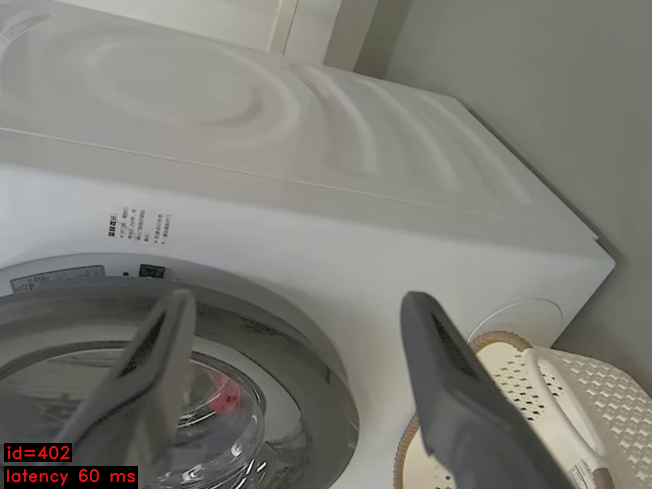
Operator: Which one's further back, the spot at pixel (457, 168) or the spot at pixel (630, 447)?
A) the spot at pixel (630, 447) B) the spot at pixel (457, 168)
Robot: B
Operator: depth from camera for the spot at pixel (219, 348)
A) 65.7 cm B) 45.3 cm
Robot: B
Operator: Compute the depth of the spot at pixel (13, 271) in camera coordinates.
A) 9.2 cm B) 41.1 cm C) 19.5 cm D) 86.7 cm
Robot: B
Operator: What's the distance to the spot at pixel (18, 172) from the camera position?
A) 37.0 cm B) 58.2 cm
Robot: A
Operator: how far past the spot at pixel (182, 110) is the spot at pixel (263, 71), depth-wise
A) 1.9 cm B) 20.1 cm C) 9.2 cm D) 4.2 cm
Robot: B
